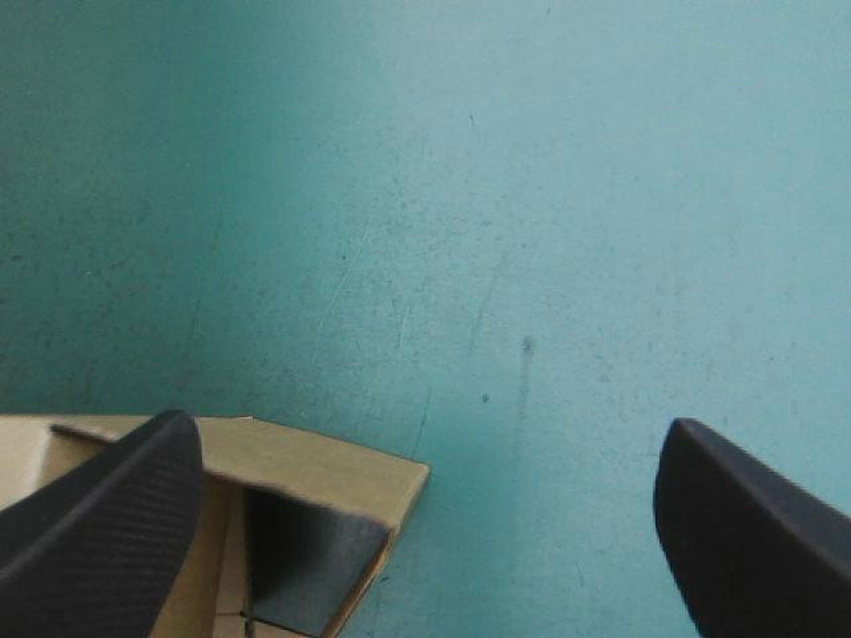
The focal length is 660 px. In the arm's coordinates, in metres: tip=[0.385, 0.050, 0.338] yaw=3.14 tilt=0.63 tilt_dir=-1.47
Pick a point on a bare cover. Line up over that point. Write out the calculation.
Bare cover: pixel (532, 200)
Going straight down, the gripper lands at: (454, 462)
Offset right in the picture ≈ 0.047 m
Offset up in the picture ≈ 0.154 m
Picture right, in the arm's axes = (cos(yaw), sin(yaw)) = (cos(3.14), sin(3.14)) = (-1.000, 0.002)
Picture up, in the arm's axes = (-sin(yaw), cos(yaw)) = (-0.002, -1.000)
Move = offset right * picture right + offset up * picture up = 0.047 * (-1.000, 0.002) + 0.154 * (-0.002, -1.000) = (-0.047, -0.154) m
Target = tip + move = (0.385, 0.050) + (-0.047, -0.154) = (0.338, -0.104) m
Length of the move = sqrt((-0.047)^2 + (-0.154)^2) = 0.161 m
Lined up already (within 0.02 m)? 0.161 >= 0.02, so no
